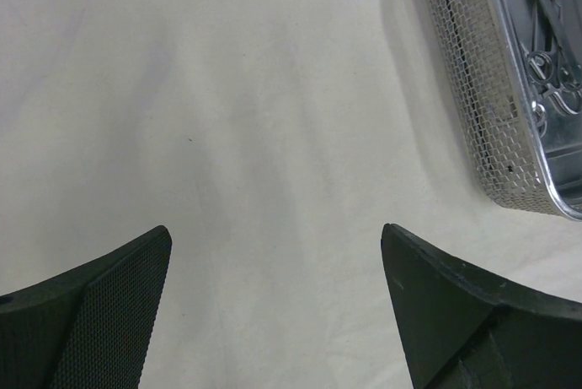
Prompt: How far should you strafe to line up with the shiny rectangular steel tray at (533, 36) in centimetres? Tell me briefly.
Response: Roughly 22.0 cm right.

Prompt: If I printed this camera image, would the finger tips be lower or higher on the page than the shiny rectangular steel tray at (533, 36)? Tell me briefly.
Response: The finger tips are lower in the camera image.

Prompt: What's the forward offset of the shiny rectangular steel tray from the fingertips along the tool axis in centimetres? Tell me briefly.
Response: 21.5 cm more.

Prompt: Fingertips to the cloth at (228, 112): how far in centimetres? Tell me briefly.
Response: Roughly 13.9 cm.

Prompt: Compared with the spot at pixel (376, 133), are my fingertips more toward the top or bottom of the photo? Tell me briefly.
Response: The fingertips are closer to the bottom edge than the spot at pixel (376, 133).

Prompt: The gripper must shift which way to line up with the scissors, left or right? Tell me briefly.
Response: Easy: right.

